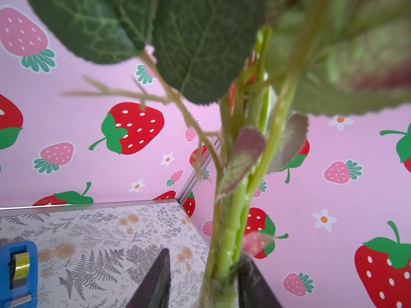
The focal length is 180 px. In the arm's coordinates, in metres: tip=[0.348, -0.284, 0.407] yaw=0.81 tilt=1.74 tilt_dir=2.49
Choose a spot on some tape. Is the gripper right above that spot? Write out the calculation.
Tape: pixel (21, 265)
Going straight down, the gripper lands at: (206, 254)
Gap right in the image ≈ -0.176 m
Gap up in the image ≈ 0.179 m (as if seen from straight overhead; perspective puts the point's pixel below the landing spot)
Image right, in the arm's axes = (cos(yaw), sin(yaw)) = (cos(0.81), sin(0.81)) = (0.689, 0.724)
Image up, in the arm's axes = (-sin(yaw), cos(yaw)) = (-0.724, 0.689)
Move = gap right · image right + gap up · image up = -0.176 · (0.689, 0.724) + 0.179 · (-0.724, 0.689) = (-0.251, -0.004) m
New position = tip + move = (0.348, -0.284) + (-0.251, -0.004) = (0.097, -0.288) m
Distance to move = √((-0.251)² + (-0.004)²) = 0.251 m
Lined up (within 0.02 m)? 0.251 ≥ 0.02, so no
